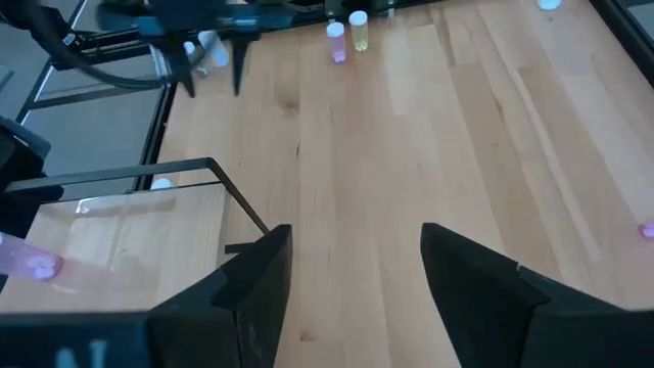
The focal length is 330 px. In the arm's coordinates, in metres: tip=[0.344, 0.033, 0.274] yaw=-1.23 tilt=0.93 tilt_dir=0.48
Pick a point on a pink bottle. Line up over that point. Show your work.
Pink bottle: pixel (28, 262)
Spot straight below the gripper: (385, 337)
Error right in the image ≈ -0.275 m
Error up in the image ≈ 0.041 m
Image right, in the arm's axes = (cos(yaw), sin(yaw)) = (cos(-1.23), sin(-1.23)) = (0.334, -0.942)
Image up, in the arm's axes = (-sin(yaw), cos(yaw)) = (0.942, 0.334)
Move = error right * image right + error up * image up = -0.275 * (0.334, -0.942) + 0.041 * (0.942, 0.334) = (-0.053, 0.273) m
Target = tip + move = (0.344, 0.033) + (-0.053, 0.273) = (0.291, 0.306) m
Length of the move = sqrt((-0.053)^2 + 0.273^2) = 0.278 m
Already lined up (within 0.02 m)? 0.278 >= 0.02, so no
